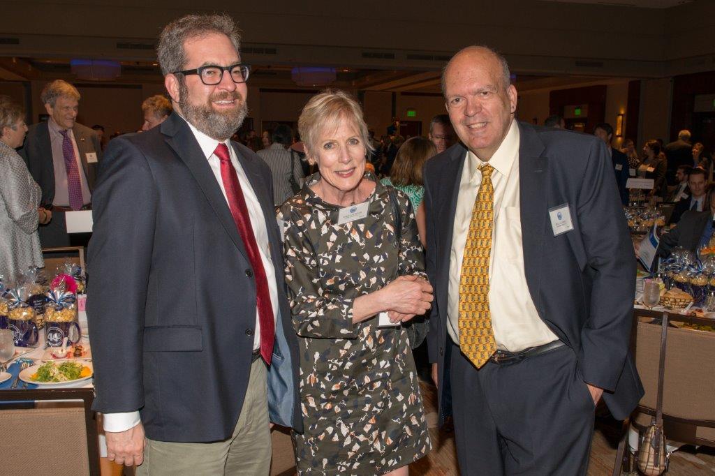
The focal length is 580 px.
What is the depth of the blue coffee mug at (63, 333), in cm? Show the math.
Edges: (45, 334), (81, 334)
Actual span ≈ 16.3 cm
Span in the image = 81 − 45 = 36 px
Distance from the camera = focal length × actual span ÷ span in the image = 580 × 16.3 ÷ 36 = 262.6 cm
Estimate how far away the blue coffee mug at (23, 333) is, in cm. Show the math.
Edges: (9, 329), (38, 329)
Actual span ≈ 13.3 cm
Span in the image = 38 − 9 = 29 px
Distance from the camera = focal length × actual span ÷ span in the image = 580 × 13.3 ÷ 29 = 266.0 cm
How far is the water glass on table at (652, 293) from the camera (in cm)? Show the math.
Edges: (653, 279), (650, 308)
Actual span ≈ 16.5 cm
Span in the image = √((653 − 650)² + (308 − 279)²) = 29 px
Distance from the camera = focal length × actual span ÷ span in the image = 580 × 16.5 ÷ 29 = 330.0 cm
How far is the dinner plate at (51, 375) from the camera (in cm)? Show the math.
Edges: (18, 375), (92, 373)
Actual span ≈ 28.3 cm
Span in the image = √((92 − 18)² + (375 − 373)²) = 74 px
Distance from the camera = focal length × actual span ÷ span in the image = 580 × 28.3 ÷ 74 = 221.8 cm
